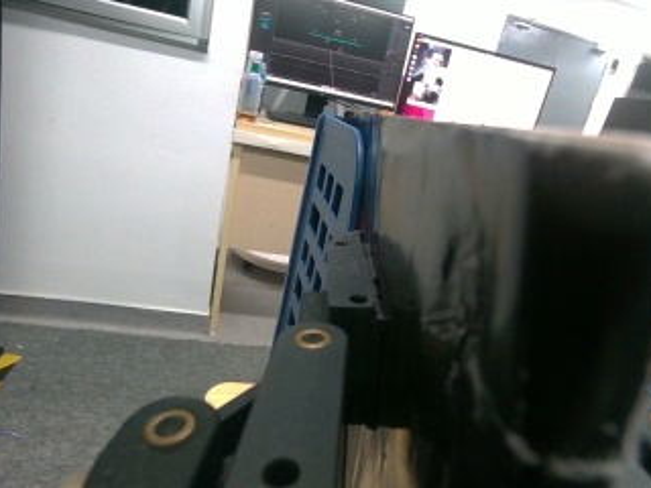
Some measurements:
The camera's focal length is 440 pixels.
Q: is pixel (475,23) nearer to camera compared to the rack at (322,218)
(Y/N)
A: N
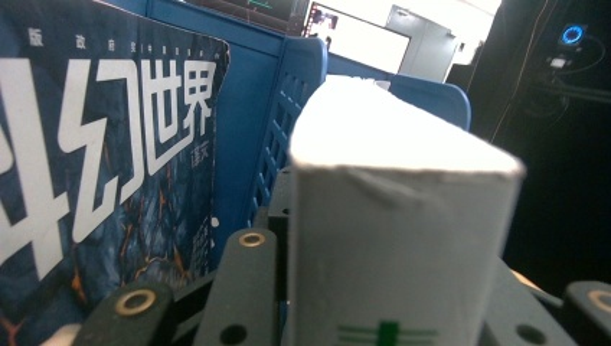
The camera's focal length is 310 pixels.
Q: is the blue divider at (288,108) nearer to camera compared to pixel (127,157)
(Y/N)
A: N
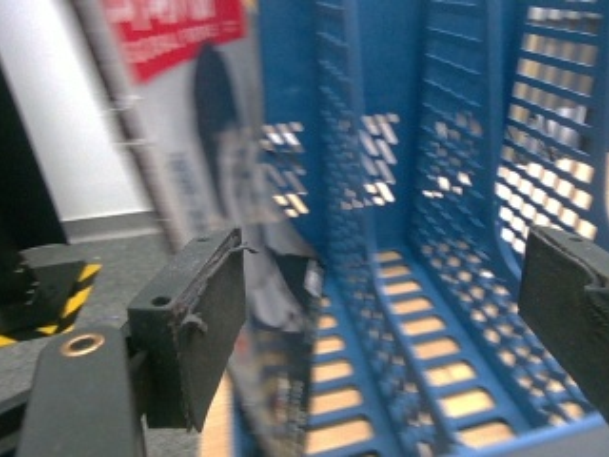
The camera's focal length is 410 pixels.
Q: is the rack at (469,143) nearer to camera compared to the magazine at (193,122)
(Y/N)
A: N
